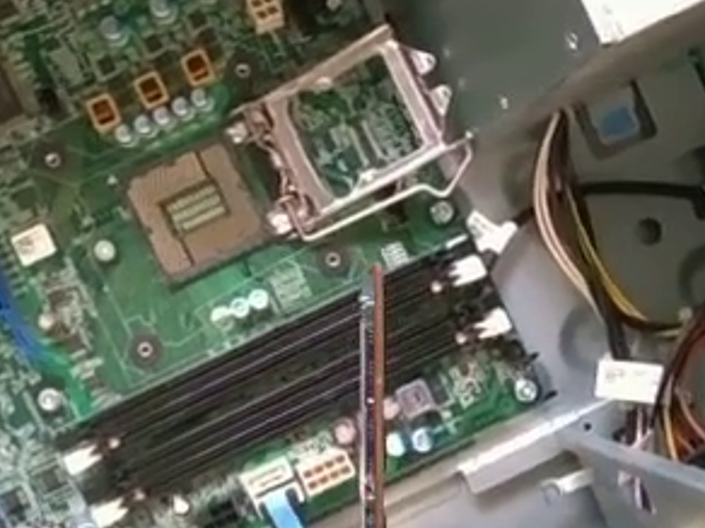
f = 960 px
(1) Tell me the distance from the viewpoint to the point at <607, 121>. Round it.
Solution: ~37 centimeters
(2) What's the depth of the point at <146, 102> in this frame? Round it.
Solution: ~34 centimeters
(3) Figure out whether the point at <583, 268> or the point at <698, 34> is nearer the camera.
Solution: The point at <698, 34>
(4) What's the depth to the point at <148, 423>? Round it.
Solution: ~33 centimeters
